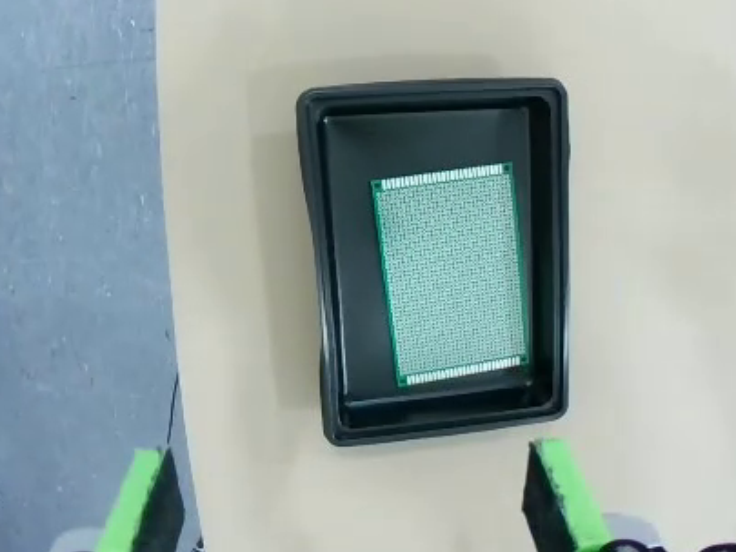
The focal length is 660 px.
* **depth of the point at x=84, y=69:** 1109mm
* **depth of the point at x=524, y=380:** 379mm
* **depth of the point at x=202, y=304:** 352mm
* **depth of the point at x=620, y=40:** 351mm
